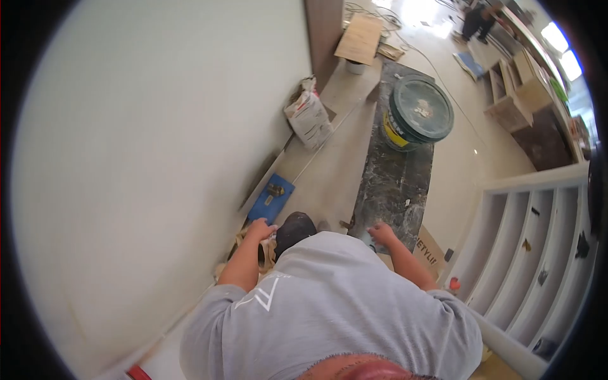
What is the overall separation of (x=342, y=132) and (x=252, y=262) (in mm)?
1194

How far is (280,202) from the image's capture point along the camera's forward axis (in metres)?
1.31

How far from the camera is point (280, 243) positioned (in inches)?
27.05

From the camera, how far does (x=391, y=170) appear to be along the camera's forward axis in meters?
0.95

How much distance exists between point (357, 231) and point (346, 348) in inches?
31.95

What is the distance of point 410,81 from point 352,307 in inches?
32.99

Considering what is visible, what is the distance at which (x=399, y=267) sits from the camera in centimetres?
53.4

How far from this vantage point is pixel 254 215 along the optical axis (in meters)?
1.33

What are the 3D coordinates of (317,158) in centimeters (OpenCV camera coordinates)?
(6.9, -24.8, 144.6)

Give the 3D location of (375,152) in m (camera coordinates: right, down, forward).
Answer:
(0.349, -0.205, 0.952)

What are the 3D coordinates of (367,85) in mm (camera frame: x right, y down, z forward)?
(473, -848, 1337)

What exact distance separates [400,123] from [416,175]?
39.0cm

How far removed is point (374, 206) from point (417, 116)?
1.597ft

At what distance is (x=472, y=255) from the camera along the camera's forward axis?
1144mm

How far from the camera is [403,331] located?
159 millimetres

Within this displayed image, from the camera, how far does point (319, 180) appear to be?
4.812 ft

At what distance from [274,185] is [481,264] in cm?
186.7

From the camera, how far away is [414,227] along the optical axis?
906 millimetres
